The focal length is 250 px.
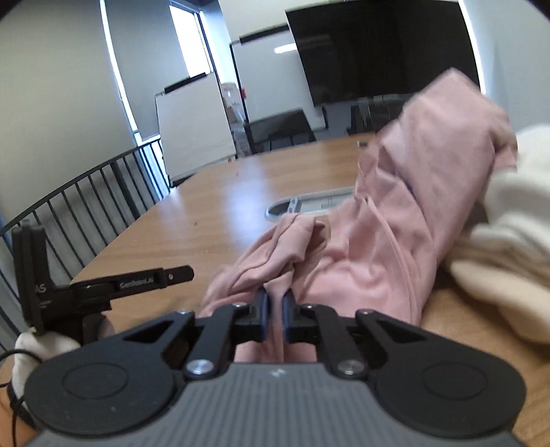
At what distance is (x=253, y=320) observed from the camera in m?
0.095

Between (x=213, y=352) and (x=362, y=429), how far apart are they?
0.144 ft

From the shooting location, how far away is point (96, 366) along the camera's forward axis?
0.050 meters

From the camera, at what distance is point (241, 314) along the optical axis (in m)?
0.099

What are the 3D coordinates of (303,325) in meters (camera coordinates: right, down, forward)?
(0.010, 0.033, 0.092)

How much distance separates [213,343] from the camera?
70mm

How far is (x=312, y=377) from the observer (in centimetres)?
5.4

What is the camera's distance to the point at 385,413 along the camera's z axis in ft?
0.132

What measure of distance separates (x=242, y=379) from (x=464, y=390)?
0.176 feet

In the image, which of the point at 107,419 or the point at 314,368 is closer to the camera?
the point at 107,419

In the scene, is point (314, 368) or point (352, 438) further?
point (314, 368)

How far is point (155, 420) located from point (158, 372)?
0.052 feet

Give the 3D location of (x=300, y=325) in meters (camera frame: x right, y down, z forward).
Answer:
(0.009, 0.033, 0.091)

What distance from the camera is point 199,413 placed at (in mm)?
42

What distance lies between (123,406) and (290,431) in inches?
1.37

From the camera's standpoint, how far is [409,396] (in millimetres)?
43

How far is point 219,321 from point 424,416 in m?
0.071

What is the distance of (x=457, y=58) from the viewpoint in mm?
911

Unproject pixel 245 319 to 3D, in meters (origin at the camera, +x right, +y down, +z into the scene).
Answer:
(-0.012, 0.032, 0.097)

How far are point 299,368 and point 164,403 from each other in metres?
0.033
